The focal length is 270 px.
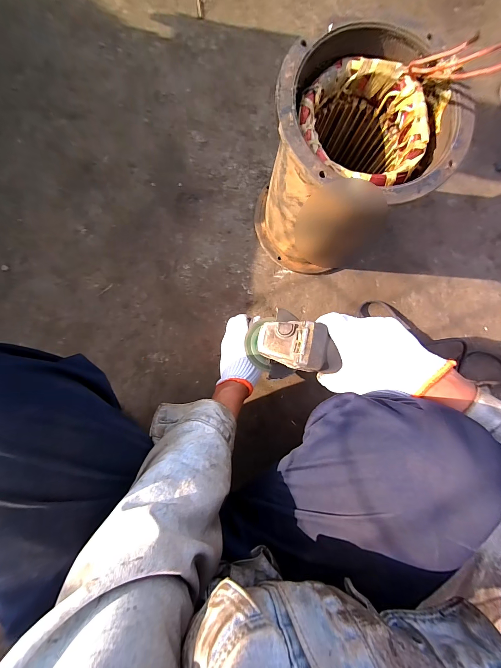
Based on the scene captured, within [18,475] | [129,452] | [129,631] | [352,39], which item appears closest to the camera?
[129,631]

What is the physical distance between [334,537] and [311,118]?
0.492 metres

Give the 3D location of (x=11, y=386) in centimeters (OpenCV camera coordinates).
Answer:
(-20.2, 4.4, 23.1)

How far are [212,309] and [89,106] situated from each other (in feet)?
1.692

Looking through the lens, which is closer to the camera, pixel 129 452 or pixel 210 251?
pixel 129 452

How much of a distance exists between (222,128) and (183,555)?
77.4 cm

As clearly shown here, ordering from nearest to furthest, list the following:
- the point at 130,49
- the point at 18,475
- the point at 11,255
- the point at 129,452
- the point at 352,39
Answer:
the point at 18,475
the point at 129,452
the point at 352,39
the point at 11,255
the point at 130,49

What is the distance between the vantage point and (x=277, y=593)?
8.29 inches

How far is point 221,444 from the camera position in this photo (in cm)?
35.3

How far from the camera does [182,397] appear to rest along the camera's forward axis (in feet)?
1.946

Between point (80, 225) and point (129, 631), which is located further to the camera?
point (80, 225)

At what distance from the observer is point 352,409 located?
0.277 m

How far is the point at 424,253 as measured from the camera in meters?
0.673

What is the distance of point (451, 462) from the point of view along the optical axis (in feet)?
0.690

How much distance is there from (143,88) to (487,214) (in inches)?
34.37

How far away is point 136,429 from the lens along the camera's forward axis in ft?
1.107

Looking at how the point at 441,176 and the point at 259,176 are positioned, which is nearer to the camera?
the point at 441,176

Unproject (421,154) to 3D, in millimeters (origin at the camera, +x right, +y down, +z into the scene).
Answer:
(222, -233, 356)

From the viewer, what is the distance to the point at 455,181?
2.211 ft

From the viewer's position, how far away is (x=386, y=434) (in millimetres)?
241

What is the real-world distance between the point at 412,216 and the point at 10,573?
2.864 feet

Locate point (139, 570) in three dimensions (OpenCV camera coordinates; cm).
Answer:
(-8.6, 18.2, 21.1)

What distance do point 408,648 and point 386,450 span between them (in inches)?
4.71
